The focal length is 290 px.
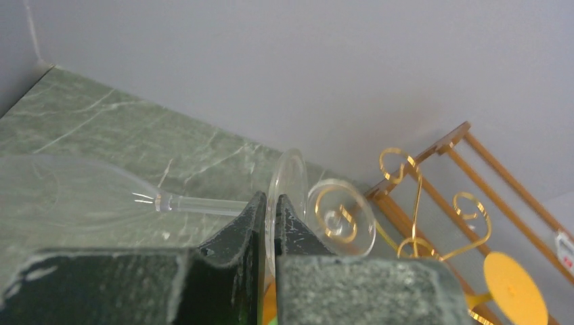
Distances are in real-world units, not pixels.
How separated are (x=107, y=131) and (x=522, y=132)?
2.708 ft

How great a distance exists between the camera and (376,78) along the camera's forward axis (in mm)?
537

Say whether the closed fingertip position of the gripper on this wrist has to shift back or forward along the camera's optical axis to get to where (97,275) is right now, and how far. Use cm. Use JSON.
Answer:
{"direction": "back", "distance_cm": 11.7}

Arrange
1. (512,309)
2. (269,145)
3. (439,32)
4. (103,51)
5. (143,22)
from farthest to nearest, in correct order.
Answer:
(269,145)
(103,51)
(143,22)
(439,32)
(512,309)

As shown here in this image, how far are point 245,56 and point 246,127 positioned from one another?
0.592 feet

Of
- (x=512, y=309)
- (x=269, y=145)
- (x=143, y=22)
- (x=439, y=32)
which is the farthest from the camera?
(x=269, y=145)

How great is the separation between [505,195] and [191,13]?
0.605m

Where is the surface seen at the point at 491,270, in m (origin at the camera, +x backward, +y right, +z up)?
(-0.287, 0.204, -0.106)

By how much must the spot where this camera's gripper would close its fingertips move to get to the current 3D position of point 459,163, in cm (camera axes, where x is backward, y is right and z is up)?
(-31.7, 28.5, 1.9)

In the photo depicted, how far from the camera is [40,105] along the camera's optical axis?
535 millimetres

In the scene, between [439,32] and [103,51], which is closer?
[439,32]

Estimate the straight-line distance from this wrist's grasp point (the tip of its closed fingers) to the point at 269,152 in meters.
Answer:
0.552

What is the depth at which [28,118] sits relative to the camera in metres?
0.514

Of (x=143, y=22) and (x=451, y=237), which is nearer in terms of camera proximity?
(x=143, y=22)

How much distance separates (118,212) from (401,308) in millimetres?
554

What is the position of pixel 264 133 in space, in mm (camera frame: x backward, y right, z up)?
(-679, -51, 73)

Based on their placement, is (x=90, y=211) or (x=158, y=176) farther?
(x=158, y=176)

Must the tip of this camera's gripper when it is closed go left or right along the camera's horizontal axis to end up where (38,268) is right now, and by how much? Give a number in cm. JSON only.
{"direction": "left", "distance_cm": 2.2}

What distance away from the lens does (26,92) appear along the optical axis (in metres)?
0.547

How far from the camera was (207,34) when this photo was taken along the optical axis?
51.0cm

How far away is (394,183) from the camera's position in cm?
55.5

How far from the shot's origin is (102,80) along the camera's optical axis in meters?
0.611

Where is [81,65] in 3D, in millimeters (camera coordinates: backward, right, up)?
(-592, -419, 203)

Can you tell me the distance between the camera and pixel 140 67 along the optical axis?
579 millimetres

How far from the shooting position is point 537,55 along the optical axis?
46.7cm

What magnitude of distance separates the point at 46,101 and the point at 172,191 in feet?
0.955

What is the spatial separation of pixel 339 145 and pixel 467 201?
31.6cm
